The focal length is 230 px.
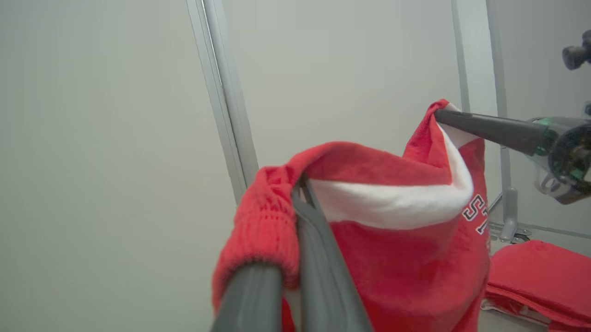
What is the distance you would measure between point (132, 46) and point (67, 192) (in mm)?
262

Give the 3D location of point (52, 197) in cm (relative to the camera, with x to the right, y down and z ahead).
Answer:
(-37.5, 5.8, 33.6)

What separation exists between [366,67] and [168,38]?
0.522 meters

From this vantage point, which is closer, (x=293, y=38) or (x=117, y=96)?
(x=117, y=96)

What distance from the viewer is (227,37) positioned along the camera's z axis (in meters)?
0.467

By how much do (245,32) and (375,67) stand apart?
407 millimetres

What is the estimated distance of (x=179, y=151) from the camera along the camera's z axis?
1.398 feet

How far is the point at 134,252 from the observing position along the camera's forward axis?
15.57 inches

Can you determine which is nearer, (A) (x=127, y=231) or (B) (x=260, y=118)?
(A) (x=127, y=231)

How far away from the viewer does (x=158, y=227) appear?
1.354 ft

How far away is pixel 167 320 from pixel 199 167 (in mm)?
301

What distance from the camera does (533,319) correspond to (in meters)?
0.307

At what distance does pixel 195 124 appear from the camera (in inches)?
17.28

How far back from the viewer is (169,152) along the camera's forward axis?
1.369 ft

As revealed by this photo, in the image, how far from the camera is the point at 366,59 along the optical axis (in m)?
0.668

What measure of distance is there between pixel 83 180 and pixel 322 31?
601 millimetres

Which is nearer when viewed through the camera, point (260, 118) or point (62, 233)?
point (62, 233)

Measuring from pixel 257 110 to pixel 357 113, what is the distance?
31.4 cm

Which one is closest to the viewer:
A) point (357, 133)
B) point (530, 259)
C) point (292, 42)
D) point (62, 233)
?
point (62, 233)

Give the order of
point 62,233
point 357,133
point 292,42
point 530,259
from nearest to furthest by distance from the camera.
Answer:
1. point 62,233
2. point 530,259
3. point 292,42
4. point 357,133

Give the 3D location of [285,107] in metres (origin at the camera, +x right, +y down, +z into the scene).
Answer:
(-0.021, -0.126, 0.539)

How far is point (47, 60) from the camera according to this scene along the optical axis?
326 millimetres

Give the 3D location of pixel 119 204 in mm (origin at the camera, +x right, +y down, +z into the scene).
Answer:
(-298, 76, 382)
